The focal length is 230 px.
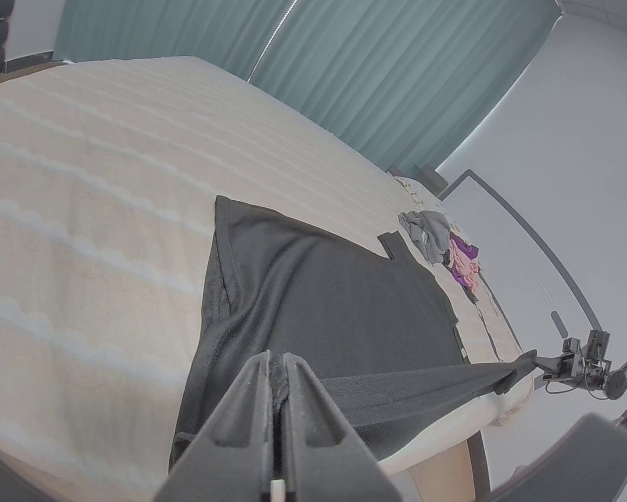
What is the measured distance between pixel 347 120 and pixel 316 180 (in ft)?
4.327

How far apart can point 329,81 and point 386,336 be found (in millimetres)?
1646

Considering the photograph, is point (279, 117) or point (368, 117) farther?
point (368, 117)

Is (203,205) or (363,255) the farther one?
(363,255)

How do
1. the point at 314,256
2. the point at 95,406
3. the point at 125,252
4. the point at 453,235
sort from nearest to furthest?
1. the point at 95,406
2. the point at 125,252
3. the point at 314,256
4. the point at 453,235

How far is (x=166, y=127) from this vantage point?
12.17 inches

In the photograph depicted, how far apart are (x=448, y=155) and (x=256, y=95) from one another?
184.5 centimetres

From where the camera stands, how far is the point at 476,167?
5.504ft

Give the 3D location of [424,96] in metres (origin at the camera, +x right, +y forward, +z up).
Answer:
(0.903, 1.485, 1.171)

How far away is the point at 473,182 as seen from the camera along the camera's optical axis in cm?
163.1

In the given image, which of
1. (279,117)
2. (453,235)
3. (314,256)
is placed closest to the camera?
(314,256)

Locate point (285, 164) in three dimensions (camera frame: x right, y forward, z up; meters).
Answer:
(-0.062, 0.502, 0.200)

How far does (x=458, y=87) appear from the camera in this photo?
143.9 centimetres

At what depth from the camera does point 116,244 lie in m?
0.155

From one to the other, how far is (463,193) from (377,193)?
126.4 centimetres

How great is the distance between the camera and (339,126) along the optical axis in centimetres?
159.0

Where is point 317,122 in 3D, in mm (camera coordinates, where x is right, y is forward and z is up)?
(53, 1543, 938)

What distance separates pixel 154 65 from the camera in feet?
1.608

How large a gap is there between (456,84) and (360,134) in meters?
0.920

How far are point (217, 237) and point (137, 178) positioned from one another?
0.124 metres

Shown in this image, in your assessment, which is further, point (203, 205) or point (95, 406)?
point (203, 205)

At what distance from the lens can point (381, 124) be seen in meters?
1.617

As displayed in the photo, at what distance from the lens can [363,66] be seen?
1295 mm
